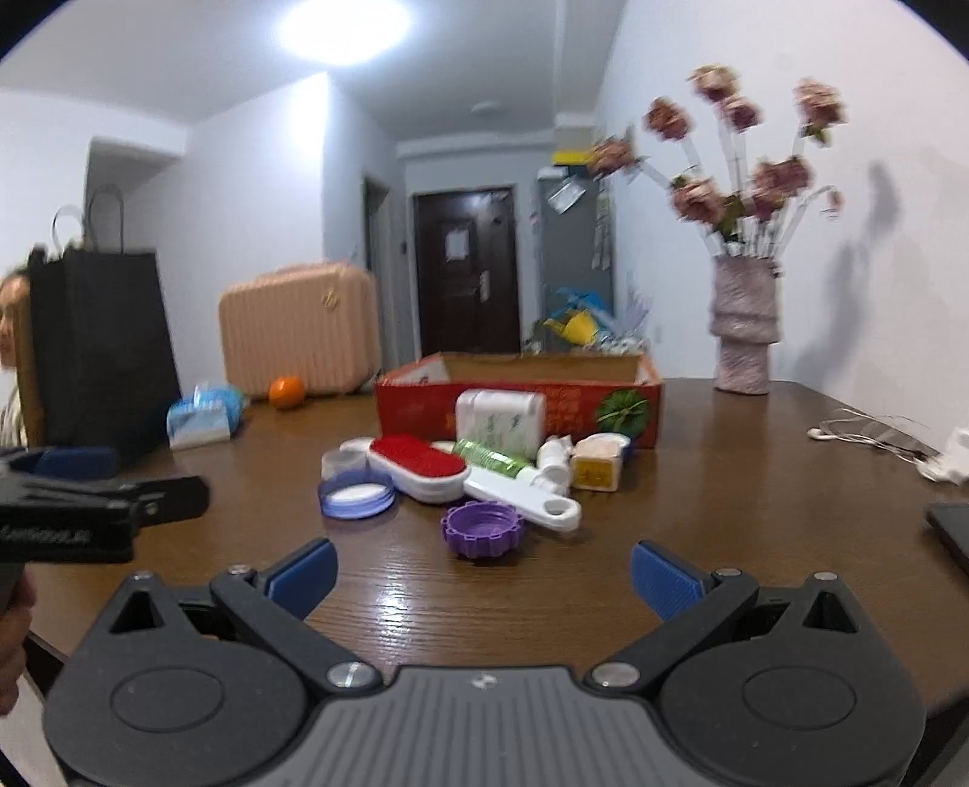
in terms of distance from the camera, is the red cardboard box @ (593, 395) farther or closer than the purple cap @ (476, 528)?
farther

Is the purple cap @ (476, 528) over 8.5 cm wide? True or false?
false

